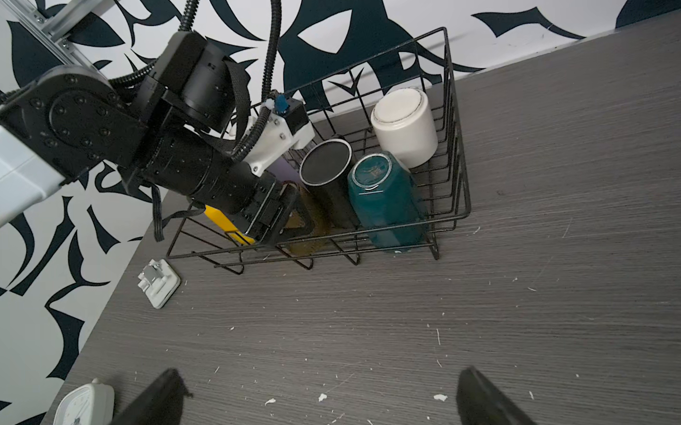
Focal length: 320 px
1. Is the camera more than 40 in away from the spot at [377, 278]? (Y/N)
N.
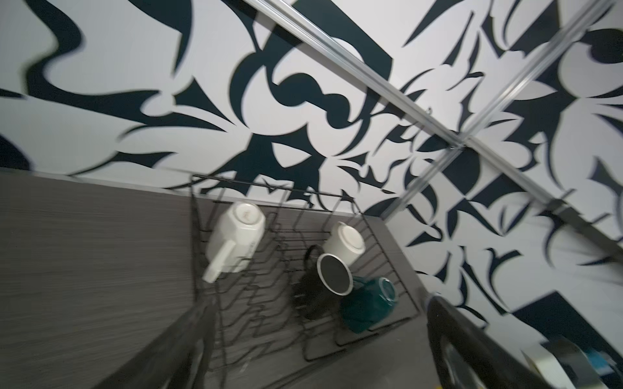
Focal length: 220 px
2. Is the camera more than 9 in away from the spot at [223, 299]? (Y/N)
Y.
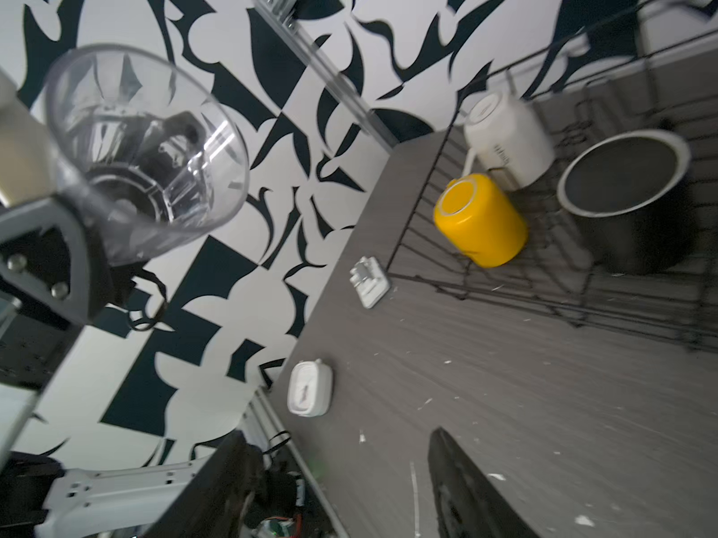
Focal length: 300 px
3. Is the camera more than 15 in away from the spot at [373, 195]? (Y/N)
Y.
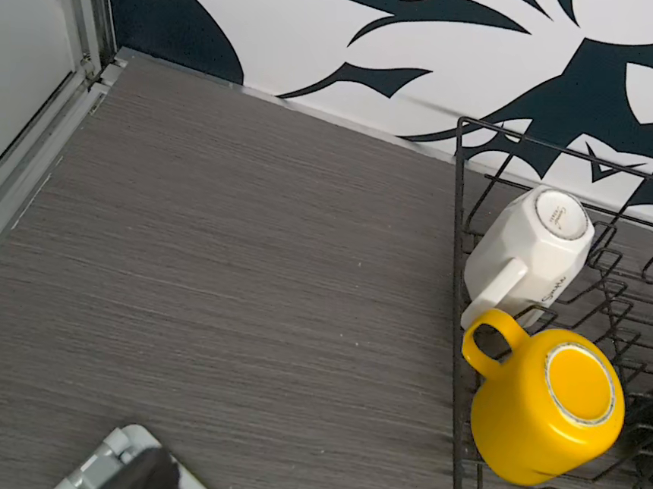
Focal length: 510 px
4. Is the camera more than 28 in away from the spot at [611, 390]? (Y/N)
N.
